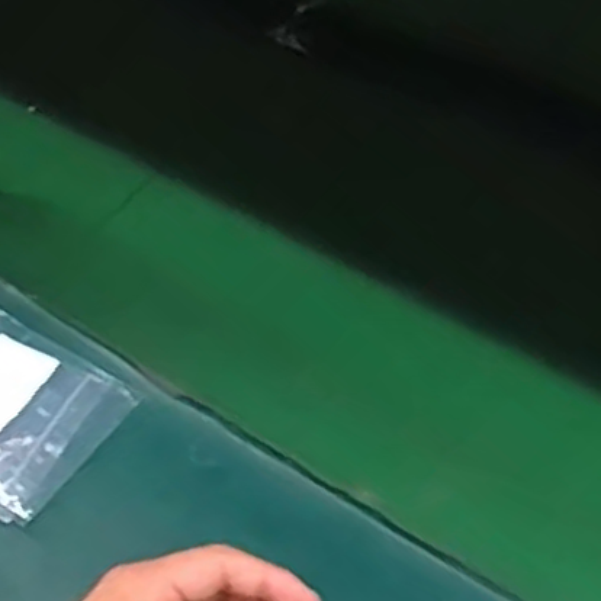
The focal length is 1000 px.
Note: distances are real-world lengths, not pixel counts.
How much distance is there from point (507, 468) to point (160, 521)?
183mm

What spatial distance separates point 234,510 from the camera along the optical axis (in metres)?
0.503

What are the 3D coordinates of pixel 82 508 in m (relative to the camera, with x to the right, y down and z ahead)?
(-0.111, 0.106, 0.503)

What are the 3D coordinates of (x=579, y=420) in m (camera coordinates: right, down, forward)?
(0.146, 0.063, 0.536)

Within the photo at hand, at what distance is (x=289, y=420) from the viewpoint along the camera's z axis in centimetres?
56.0

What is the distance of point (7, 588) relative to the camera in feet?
1.567

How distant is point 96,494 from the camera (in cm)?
50.7

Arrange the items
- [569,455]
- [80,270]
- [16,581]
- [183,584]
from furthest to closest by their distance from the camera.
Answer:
[80,270] → [569,455] → [16,581] → [183,584]

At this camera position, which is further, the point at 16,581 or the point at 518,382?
the point at 518,382

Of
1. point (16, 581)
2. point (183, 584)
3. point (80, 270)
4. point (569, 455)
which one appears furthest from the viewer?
point (80, 270)

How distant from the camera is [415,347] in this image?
0.580 meters

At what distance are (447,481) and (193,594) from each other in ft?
0.583

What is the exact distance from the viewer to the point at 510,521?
1.696 feet

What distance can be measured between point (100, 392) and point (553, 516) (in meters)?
0.249

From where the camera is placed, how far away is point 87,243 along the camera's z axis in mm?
633

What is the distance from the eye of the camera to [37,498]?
0.507m

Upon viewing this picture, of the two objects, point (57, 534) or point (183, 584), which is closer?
point (183, 584)

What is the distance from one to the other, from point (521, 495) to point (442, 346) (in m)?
0.098

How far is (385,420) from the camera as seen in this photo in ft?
1.834

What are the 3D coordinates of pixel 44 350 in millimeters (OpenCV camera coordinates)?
(-148, 29, 571)

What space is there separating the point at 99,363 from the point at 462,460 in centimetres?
20.9

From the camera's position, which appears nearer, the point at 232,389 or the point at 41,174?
the point at 232,389

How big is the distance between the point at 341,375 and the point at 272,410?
0.045 metres
